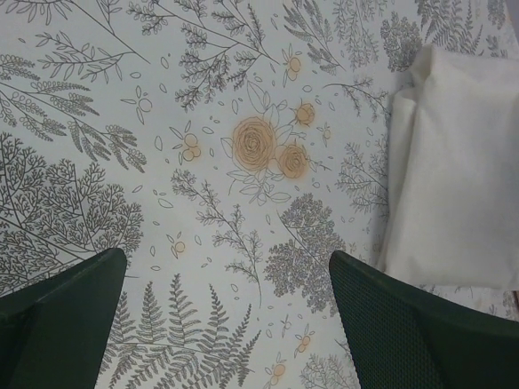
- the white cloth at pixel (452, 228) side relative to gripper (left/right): Right
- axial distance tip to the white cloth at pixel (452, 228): 15.0 centimetres
